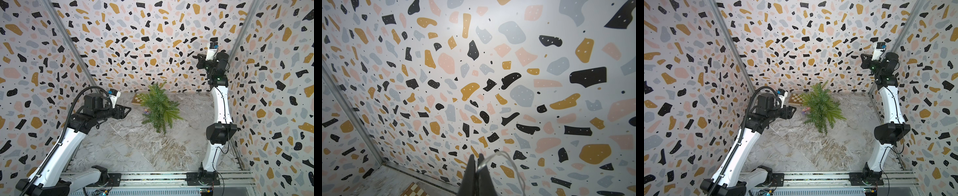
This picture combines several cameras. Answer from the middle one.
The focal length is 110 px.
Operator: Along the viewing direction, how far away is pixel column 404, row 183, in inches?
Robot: Around 24 in.
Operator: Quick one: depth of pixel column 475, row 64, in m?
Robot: It's about 0.30 m away.
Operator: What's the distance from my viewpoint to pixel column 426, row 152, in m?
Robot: It's about 0.56 m away.
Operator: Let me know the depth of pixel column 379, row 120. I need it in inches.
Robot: Somewhere near 24 in.
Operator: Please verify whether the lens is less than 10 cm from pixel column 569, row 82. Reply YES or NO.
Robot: NO
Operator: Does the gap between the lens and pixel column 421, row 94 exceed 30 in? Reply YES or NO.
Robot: NO
